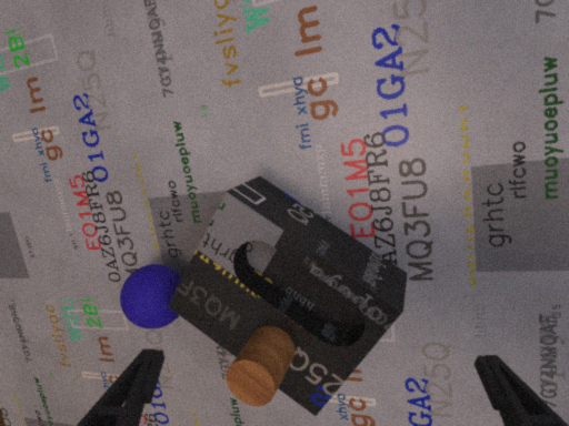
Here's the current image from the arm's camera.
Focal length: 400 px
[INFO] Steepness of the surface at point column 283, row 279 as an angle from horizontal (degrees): 0°
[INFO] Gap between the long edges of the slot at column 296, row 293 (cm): 2.7 centimetres
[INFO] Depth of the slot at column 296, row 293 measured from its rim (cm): 1.6 centimetres
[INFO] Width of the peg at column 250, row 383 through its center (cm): 2.3 centimetres
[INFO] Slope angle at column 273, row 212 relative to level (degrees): 90°
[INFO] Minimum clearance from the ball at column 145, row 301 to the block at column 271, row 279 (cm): 0.8 centimetres
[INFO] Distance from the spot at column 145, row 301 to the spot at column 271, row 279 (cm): 7.8 centimetres
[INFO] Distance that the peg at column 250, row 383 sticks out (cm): 2.9 centimetres
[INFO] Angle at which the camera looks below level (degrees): 66°
